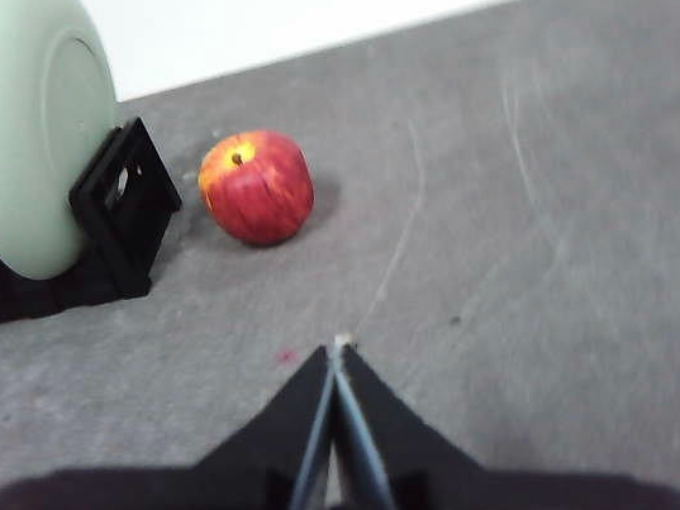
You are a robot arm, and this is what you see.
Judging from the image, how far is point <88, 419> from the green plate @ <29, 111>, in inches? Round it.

Close to 6 in.

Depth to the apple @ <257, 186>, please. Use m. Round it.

Roughly 0.34 m from the viewpoint.

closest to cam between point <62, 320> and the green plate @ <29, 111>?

the green plate @ <29, 111>

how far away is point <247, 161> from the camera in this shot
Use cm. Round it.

Roughly 35 cm.

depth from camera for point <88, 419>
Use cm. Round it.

30 cm or so.

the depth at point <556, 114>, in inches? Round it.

17 in from the camera.

